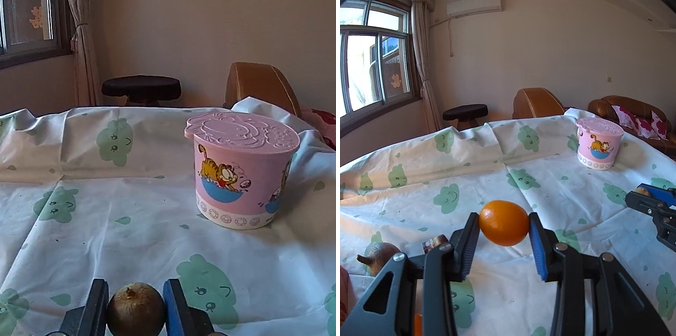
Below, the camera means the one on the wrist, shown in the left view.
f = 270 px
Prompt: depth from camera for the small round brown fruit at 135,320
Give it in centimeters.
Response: 9.2cm

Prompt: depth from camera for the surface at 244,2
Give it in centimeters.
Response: 190.6cm

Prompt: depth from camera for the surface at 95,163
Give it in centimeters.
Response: 31.2cm

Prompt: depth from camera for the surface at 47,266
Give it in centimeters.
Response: 18.2cm

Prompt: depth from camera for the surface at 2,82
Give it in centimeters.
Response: 147.2cm

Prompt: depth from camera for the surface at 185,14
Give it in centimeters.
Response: 207.8cm

